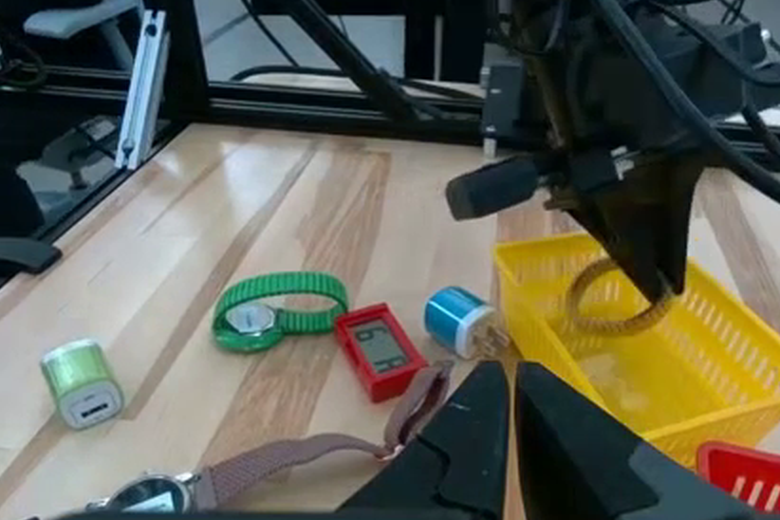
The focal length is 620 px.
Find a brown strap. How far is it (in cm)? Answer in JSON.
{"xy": [251, 467], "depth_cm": 28.3}
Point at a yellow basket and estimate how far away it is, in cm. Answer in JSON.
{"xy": [703, 380], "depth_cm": 35.0}
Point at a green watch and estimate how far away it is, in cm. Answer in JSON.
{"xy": [251, 325], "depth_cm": 36.5}
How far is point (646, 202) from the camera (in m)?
0.302
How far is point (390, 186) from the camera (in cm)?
53.5
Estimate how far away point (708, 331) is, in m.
0.351
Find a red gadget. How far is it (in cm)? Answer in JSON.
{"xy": [386, 357], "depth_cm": 35.1}
